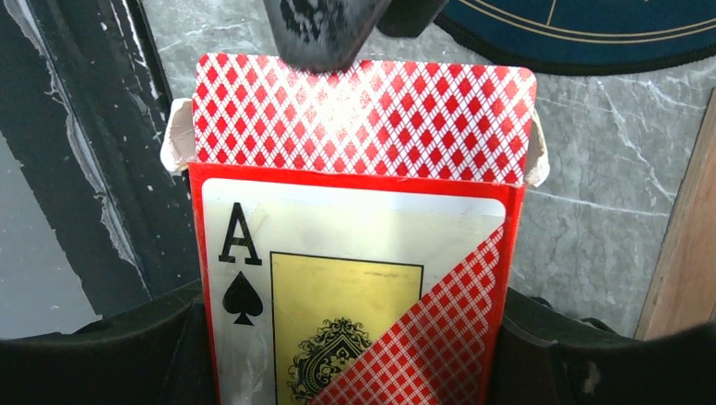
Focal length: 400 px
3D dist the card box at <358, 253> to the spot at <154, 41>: 28cm
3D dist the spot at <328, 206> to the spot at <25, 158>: 34cm
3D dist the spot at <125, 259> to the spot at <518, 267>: 35cm
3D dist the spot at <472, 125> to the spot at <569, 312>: 39cm
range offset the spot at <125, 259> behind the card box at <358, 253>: 26cm
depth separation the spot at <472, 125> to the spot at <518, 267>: 30cm
